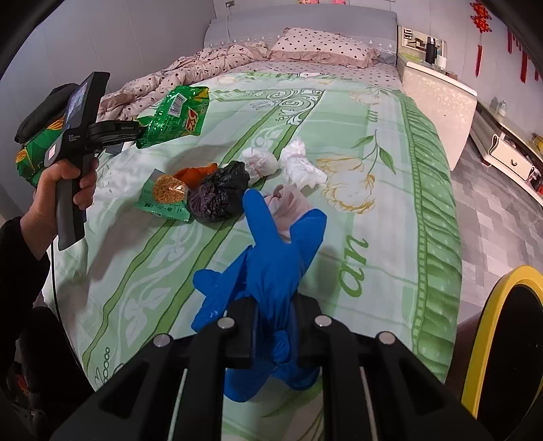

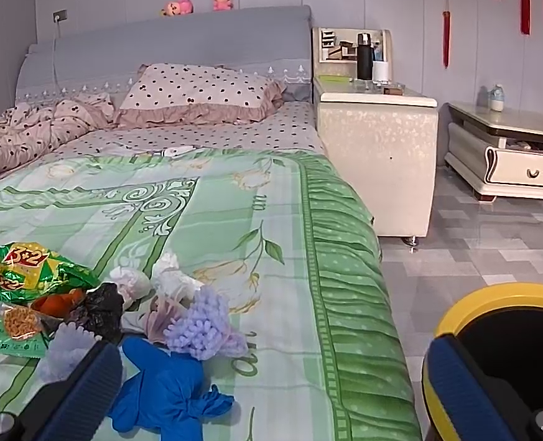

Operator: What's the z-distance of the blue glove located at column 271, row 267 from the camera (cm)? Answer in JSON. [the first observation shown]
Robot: {"answer_cm": 10.9}
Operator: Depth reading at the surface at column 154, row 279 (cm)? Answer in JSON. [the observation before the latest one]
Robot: {"answer_cm": 20.2}
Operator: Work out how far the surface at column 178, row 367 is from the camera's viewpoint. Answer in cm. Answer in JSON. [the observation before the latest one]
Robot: {"answer_cm": 6.1}
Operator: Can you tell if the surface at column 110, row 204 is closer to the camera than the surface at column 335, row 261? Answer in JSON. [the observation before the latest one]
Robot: {"answer": false}
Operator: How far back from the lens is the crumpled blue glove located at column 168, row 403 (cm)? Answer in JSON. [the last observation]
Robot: {"answer_cm": 26.3}
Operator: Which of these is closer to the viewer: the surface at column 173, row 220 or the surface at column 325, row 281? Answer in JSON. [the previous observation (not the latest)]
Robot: {"answer": "surface at column 325, row 281"}
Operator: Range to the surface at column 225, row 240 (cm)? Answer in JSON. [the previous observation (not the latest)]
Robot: {"answer_cm": 22.6}
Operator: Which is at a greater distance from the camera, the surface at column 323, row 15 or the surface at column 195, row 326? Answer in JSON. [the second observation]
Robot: {"answer": "surface at column 323, row 15"}
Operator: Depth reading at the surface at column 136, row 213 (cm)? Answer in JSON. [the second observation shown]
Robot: {"answer_cm": 69.0}
